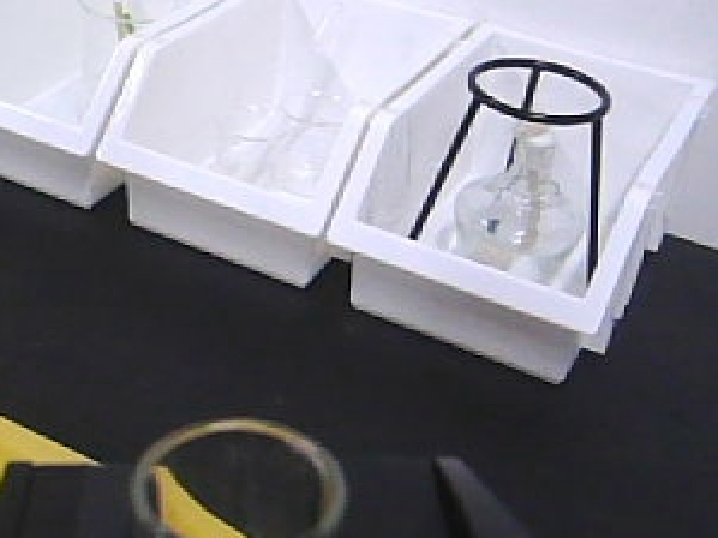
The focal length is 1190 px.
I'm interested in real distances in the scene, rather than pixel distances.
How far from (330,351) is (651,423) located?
0.174 meters

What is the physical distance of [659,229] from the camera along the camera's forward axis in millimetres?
818

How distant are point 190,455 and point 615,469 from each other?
0.538 metres

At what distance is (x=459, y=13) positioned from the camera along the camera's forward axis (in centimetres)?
82.3

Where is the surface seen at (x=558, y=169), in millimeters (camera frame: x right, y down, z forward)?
(115, -58, 708)

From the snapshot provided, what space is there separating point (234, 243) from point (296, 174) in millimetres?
122

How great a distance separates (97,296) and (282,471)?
587 millimetres

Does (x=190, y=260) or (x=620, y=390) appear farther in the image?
(x=190, y=260)

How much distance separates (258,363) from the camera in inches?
25.49

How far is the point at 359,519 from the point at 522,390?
1.843 feet

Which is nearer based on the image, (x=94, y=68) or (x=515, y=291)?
(x=515, y=291)

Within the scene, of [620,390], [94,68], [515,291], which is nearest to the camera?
[515,291]

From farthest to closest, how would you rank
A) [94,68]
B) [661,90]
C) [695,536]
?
1. [94,68]
2. [661,90]
3. [695,536]

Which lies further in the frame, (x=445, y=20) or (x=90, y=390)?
(x=445, y=20)

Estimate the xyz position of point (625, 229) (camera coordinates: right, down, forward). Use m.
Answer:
(0.135, -0.021, 0.629)

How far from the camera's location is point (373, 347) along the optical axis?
0.675 meters

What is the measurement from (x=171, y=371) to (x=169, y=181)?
0.399 ft

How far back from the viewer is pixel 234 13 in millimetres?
793

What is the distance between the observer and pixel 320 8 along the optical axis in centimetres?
85.1

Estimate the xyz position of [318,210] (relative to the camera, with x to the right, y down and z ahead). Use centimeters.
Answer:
(-2.3, -3.3, 66.6)

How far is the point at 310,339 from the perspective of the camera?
673 mm

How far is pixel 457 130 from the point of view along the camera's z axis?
72.3cm

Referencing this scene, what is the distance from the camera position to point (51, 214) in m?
0.746
